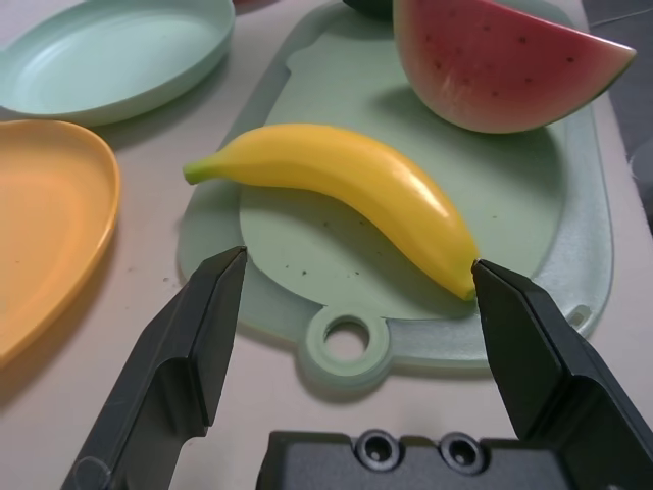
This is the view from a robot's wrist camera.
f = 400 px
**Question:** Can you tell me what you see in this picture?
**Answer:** I see a toy banana and a toy watermelon slice on a green board between my gripper's fingers, with an orange plate and a pale green plate on the table to the left.

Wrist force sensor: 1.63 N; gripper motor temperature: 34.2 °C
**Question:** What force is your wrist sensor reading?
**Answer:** My wrist force sensor reads 1.63 N.

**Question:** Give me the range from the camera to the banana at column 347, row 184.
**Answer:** 7.1 inches

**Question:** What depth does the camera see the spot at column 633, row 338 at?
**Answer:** 6.0 inches

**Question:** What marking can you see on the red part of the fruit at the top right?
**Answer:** It has small dark spots that look like seeds.

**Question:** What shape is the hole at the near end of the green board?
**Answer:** The hole is round.

